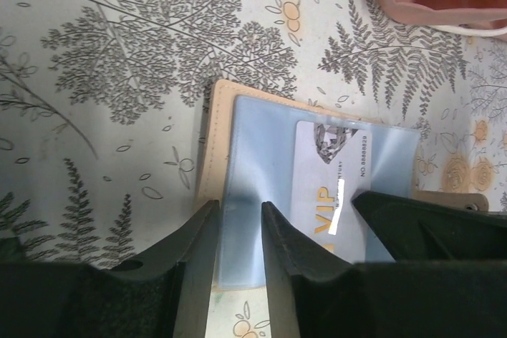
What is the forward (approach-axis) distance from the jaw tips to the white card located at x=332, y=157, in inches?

1.6in

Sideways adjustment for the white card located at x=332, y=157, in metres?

0.054m right

